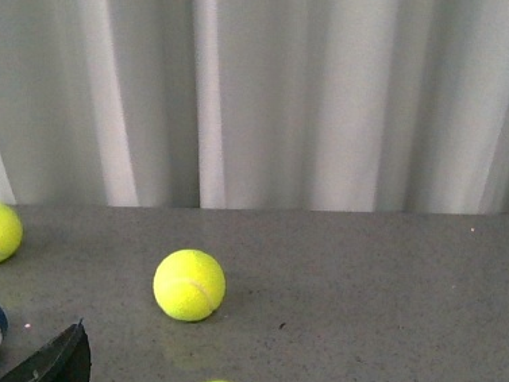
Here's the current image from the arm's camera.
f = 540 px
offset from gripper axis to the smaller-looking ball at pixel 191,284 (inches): left: 3 and down: 9
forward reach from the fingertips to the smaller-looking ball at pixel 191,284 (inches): 13
